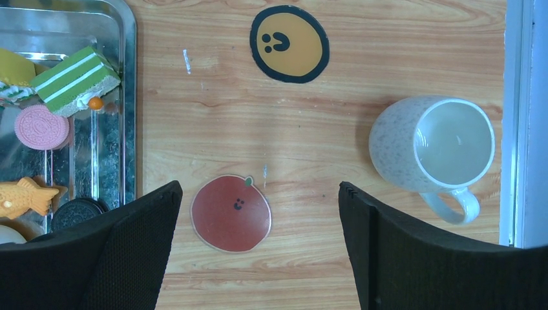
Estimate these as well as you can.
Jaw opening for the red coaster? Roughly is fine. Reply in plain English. It's about 80 mm across.
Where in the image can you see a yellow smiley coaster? (289, 44)
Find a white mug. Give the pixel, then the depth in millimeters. (433, 145), 301 mm
